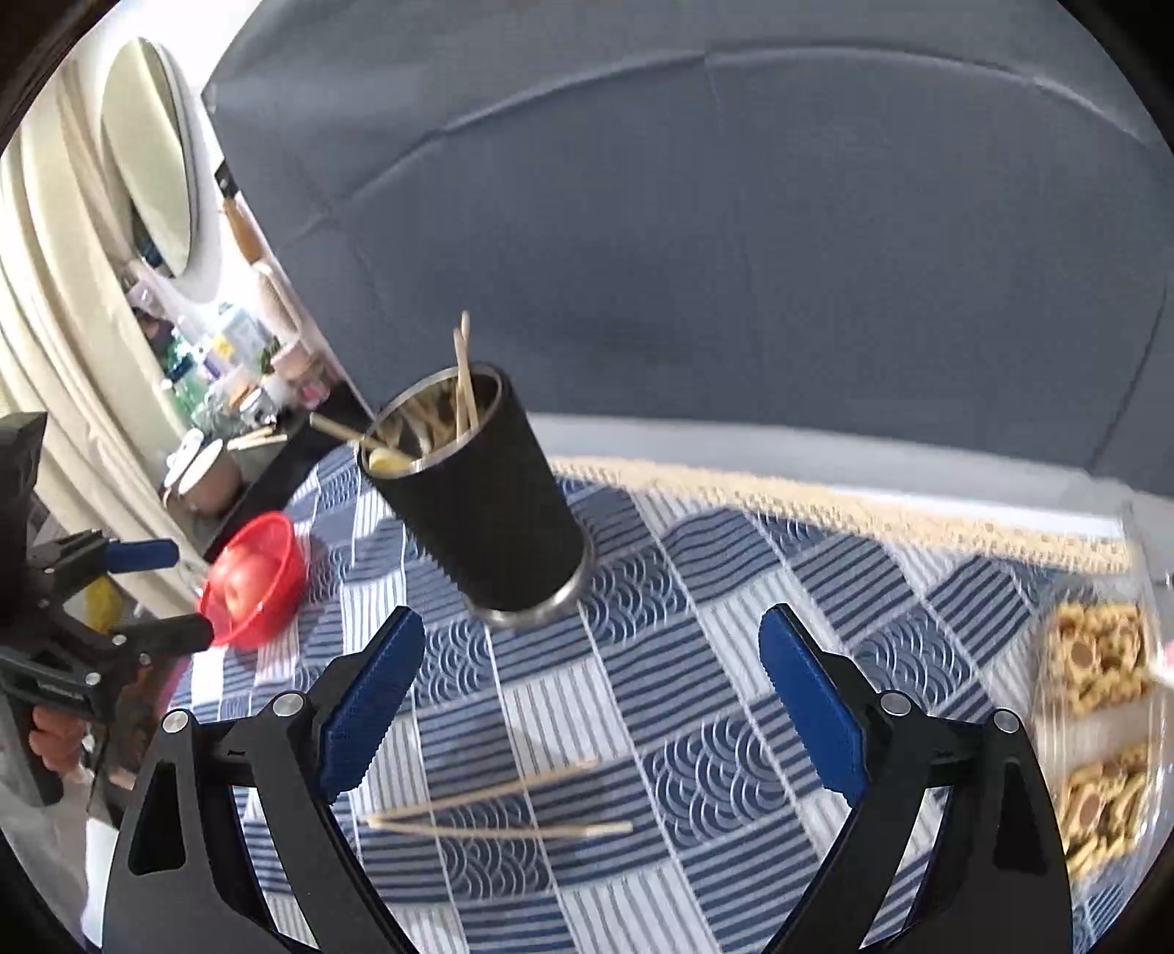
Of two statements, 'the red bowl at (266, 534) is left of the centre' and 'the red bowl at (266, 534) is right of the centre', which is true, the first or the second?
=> The first
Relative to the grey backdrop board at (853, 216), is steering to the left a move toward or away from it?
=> Away from
